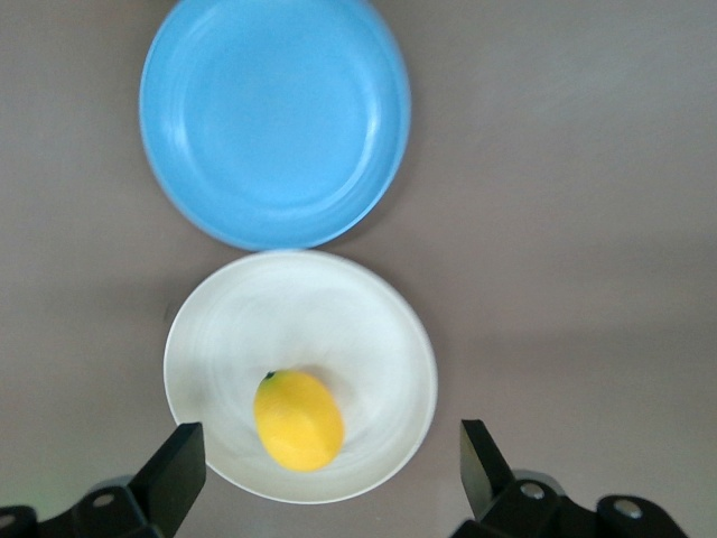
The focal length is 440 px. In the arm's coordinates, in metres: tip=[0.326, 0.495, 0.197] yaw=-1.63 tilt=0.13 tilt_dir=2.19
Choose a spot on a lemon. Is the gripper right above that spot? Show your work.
Lemon: pixel (297, 415)
Going straight down, the gripper lands at: (369, 299)
Error right in the image ≈ -0.052 m
Error up in the image ≈ -0.080 m
Image right, in the arm's axes = (cos(yaw), sin(yaw)) = (cos(-1.63), sin(-1.63)) = (-0.059, -0.998)
Image up, in the arm's axes = (-sin(yaw), cos(yaw)) = (0.998, -0.059)
Move = error right × image right + error up × image up = -0.052 × (-0.059, -0.998) + (-0.080) × (0.998, -0.059) = (-0.077, 0.057) m
New position = tip + move = (0.326, 0.495) + (-0.077, 0.057) = (0.249, 0.552) m
Length of the move = √((-0.077)² + 0.057²) = 0.096 m
Lined up (within 0.02 m)? 0.096 ≥ 0.02, so no
